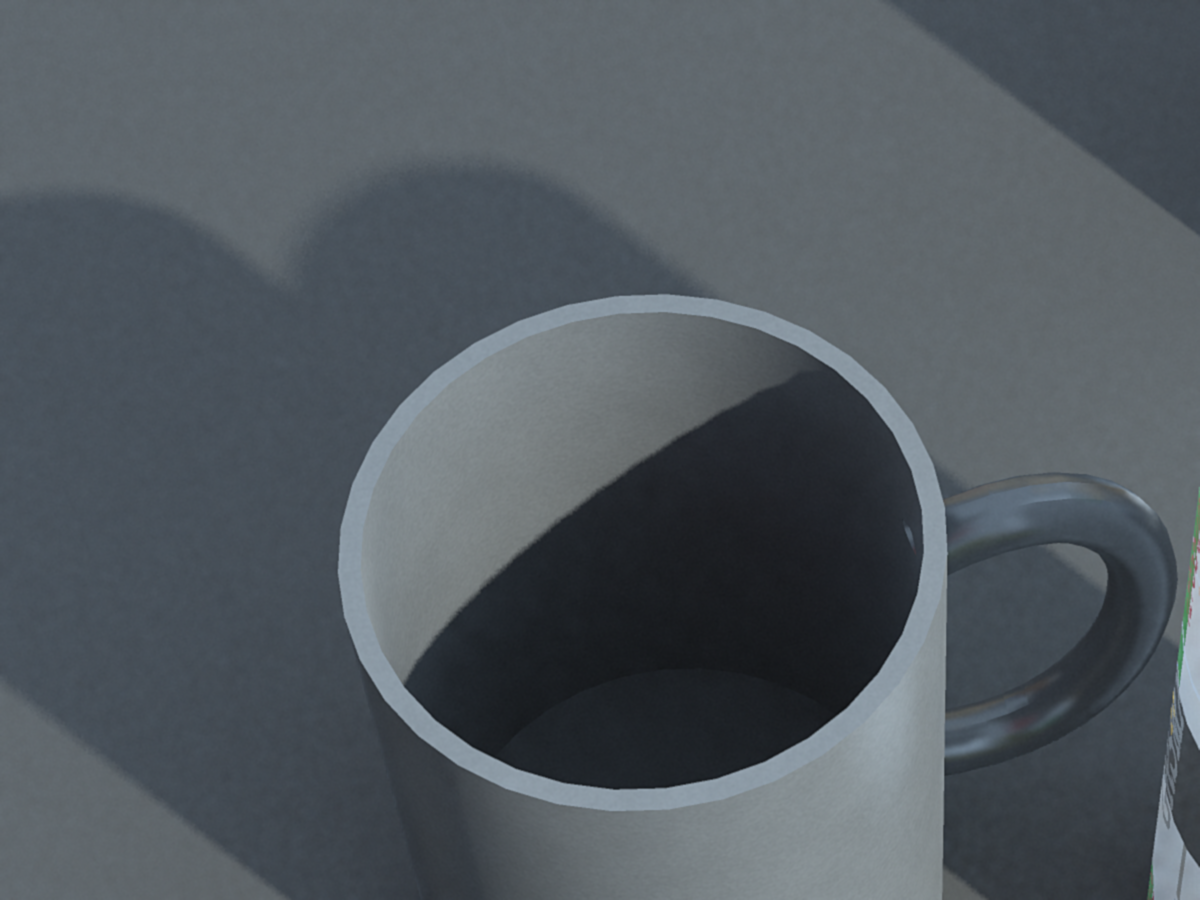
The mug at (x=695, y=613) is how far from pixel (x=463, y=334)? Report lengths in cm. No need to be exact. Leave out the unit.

9

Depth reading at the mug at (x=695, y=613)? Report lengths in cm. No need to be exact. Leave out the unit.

53

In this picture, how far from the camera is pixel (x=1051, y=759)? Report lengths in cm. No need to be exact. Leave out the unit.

54

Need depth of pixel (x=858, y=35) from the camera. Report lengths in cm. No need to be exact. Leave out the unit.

62

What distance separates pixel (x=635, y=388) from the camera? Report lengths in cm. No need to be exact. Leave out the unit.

48

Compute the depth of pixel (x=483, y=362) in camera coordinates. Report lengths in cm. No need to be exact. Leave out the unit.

47

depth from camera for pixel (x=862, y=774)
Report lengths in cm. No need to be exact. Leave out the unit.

44

